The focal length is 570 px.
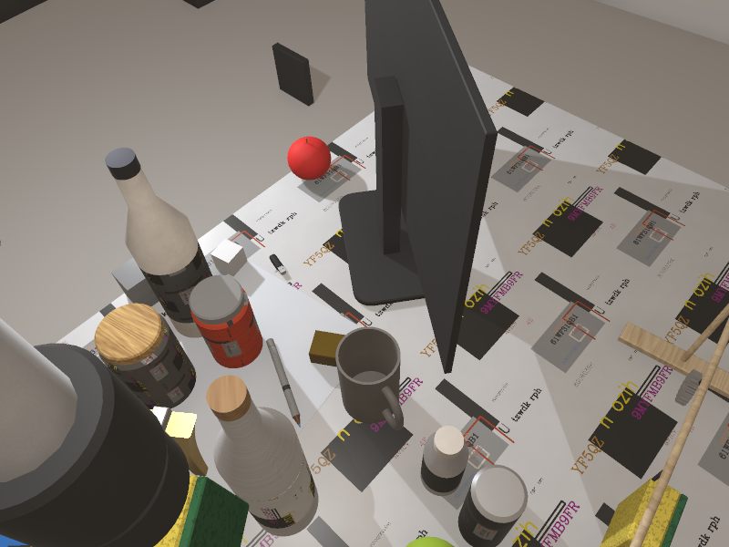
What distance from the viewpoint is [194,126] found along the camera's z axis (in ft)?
8.046

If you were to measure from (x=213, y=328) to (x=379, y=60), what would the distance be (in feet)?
1.404

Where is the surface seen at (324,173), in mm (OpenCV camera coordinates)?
(-66, -167, 961)

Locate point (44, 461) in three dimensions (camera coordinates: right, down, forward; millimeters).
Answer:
(-112, 66, 200)

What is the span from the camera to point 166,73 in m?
2.684

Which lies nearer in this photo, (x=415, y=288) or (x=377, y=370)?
(x=377, y=370)

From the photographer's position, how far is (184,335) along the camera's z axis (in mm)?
804

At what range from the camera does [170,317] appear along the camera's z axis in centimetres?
77.1

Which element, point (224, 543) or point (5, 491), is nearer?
point (5, 491)

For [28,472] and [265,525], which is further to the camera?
[265,525]

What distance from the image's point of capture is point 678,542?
2.059ft

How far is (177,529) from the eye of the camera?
32.2 centimetres

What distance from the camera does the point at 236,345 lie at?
2.367ft

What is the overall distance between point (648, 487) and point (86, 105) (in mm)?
2702

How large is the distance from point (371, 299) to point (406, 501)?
0.277m

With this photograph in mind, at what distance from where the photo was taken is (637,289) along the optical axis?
82.3cm

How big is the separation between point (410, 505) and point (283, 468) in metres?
0.225

